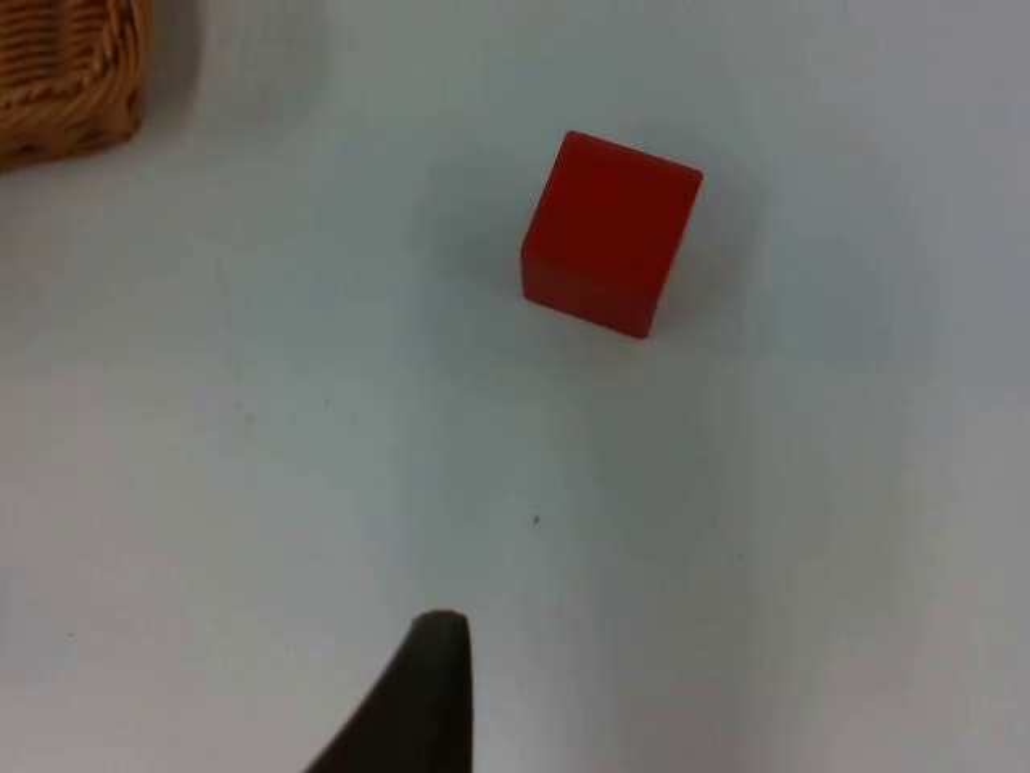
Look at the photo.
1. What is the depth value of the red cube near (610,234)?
Depth: 32.9 centimetres.
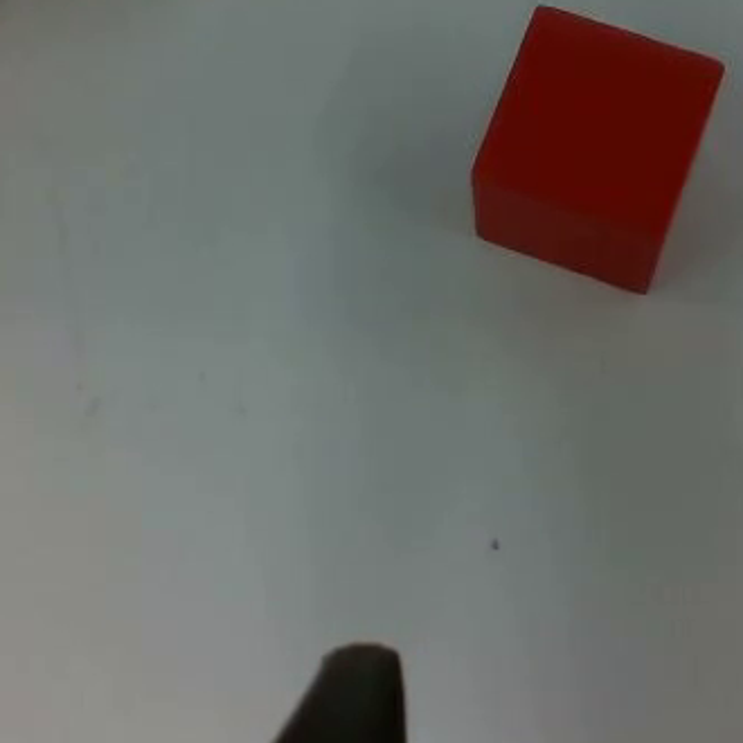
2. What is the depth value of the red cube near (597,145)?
Depth: 33.0 centimetres.
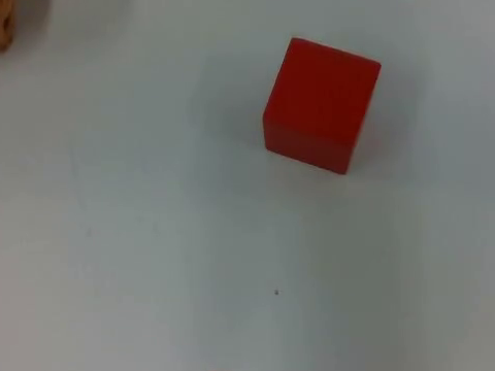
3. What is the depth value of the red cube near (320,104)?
Depth: 32.2 centimetres.
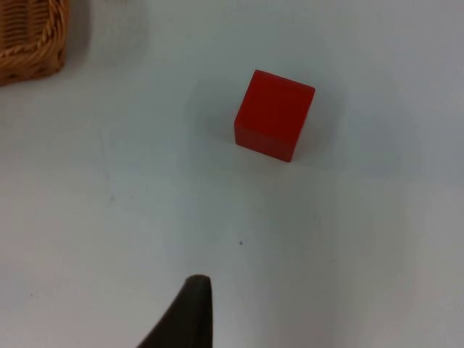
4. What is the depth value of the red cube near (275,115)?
Depth: 33.0 centimetres.
